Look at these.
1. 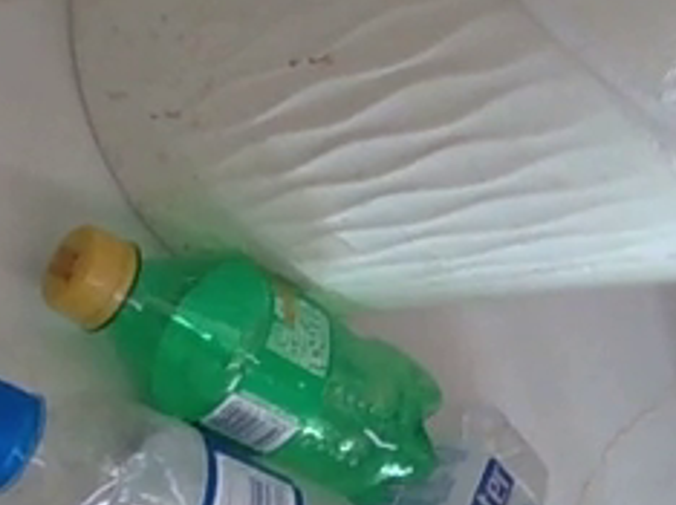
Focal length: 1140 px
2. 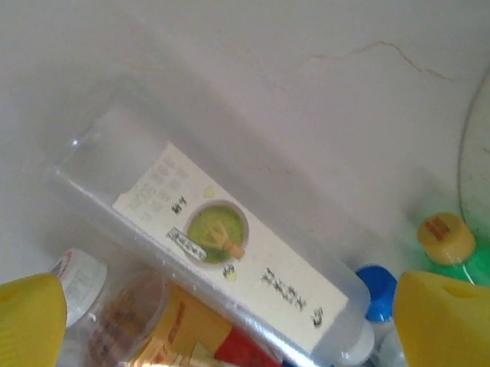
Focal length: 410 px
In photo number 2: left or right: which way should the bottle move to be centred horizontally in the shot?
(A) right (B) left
(B) left

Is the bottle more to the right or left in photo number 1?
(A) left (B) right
(A) left

